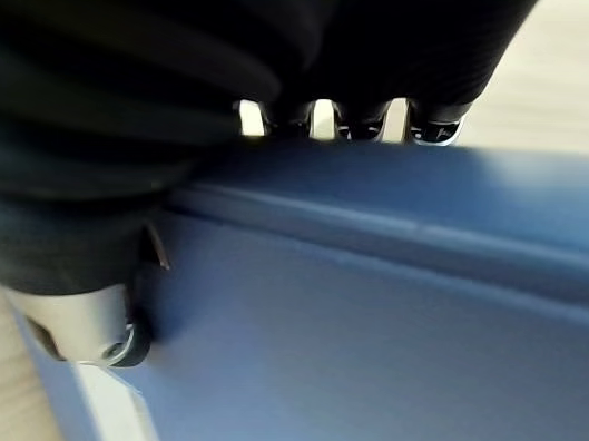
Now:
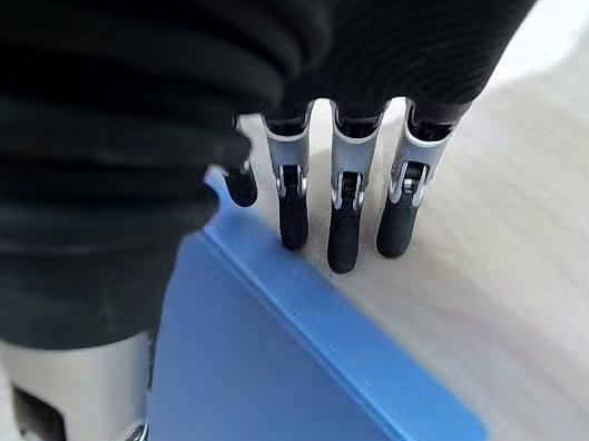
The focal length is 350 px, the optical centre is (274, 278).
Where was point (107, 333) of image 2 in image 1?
on the gripper
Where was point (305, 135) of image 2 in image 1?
moved
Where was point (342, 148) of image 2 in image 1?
moved
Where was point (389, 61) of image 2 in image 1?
on the gripper
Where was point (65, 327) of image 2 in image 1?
on the gripper
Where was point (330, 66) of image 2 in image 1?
on the gripper
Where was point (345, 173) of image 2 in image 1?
moved
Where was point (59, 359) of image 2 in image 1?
on the gripper
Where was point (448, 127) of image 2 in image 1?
on the gripper
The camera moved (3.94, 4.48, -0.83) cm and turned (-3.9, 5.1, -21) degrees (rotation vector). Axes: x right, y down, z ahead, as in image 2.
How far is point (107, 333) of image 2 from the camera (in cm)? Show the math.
Match in image 1: it moves with the camera, so can't triangulate
Depth ≈ 6.1 cm
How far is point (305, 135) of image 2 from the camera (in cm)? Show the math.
Match in image 1: it moved, so can't triangulate
Depth ≈ 13.7 cm
